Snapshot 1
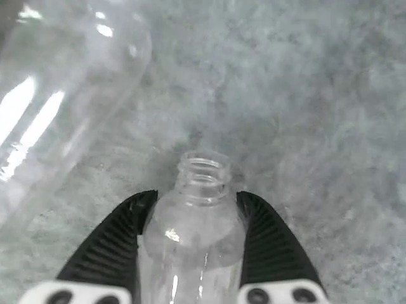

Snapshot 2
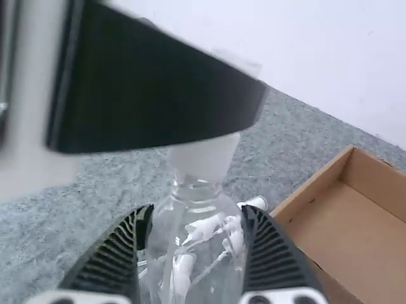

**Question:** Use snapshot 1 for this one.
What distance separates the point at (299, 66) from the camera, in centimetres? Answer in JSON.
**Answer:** {"value_cm": 11.4}

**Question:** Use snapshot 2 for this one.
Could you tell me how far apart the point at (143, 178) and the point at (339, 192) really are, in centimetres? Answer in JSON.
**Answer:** {"value_cm": 22.2}

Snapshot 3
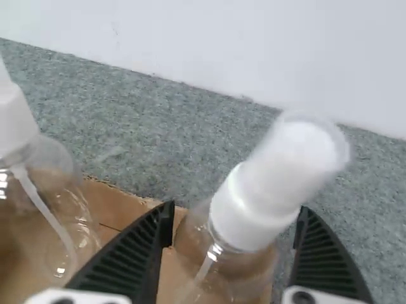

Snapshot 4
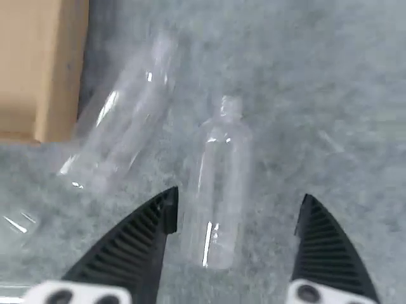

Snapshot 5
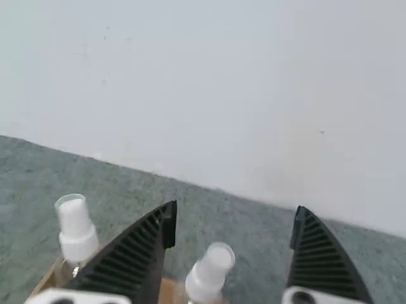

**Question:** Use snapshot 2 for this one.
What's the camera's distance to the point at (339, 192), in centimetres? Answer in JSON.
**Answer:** {"value_cm": 33.0}

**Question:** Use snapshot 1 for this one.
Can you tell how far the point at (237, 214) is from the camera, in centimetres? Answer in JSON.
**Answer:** {"value_cm": 11.9}

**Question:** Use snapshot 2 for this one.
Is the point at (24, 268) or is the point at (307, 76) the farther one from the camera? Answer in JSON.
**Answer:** {"value": "point at (307, 76)"}

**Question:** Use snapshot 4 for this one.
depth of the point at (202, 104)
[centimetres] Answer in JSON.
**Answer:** {"value_cm": 21.4}

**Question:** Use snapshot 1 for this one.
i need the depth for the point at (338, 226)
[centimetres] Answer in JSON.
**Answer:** {"value_cm": 14.1}

